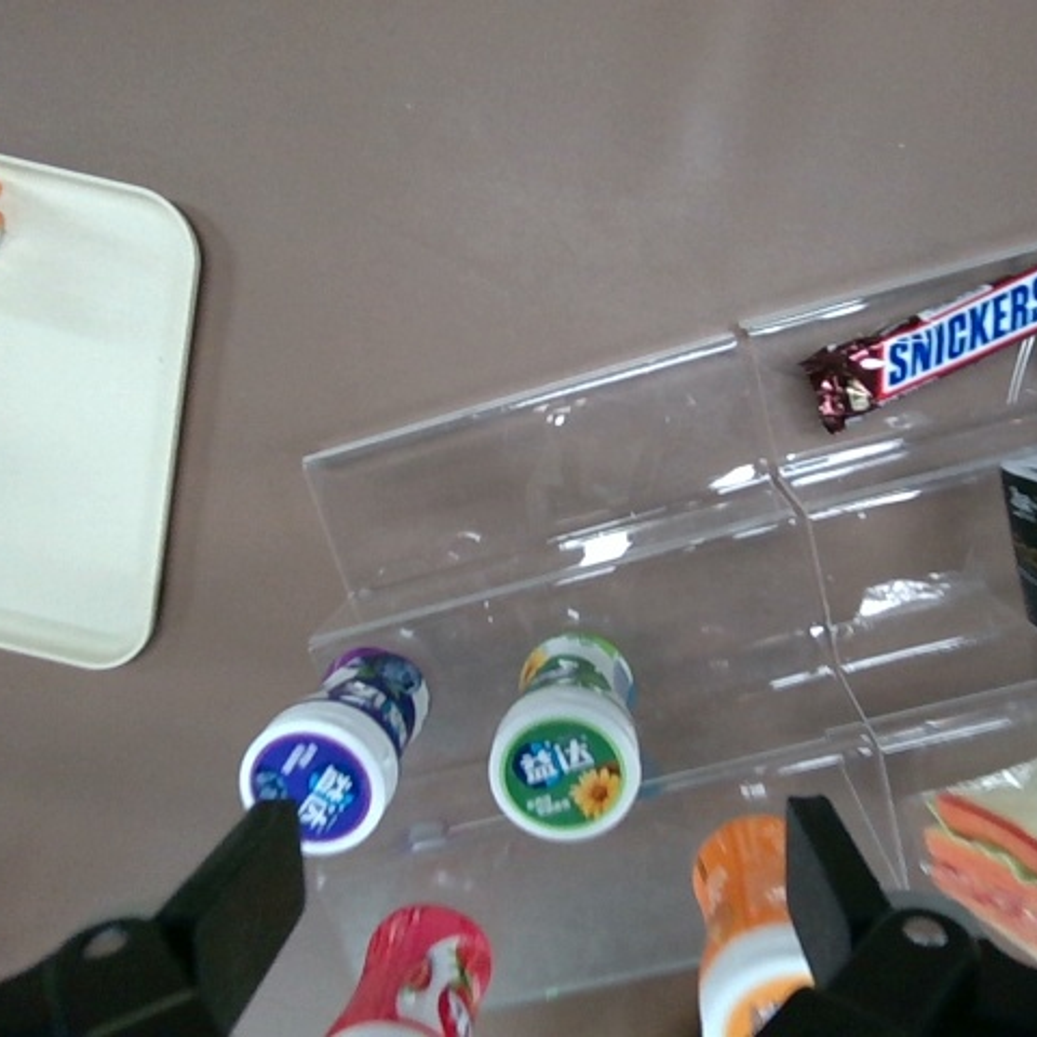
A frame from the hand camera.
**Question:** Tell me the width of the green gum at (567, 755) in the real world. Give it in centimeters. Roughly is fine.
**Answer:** 5

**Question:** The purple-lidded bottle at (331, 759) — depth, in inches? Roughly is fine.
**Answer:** 12

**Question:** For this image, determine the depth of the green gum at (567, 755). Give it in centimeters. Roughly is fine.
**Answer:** 30

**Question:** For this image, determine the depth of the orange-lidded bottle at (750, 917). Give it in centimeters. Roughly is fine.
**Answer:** 27

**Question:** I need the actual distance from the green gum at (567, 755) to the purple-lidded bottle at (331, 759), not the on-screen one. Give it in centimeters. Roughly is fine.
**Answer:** 9

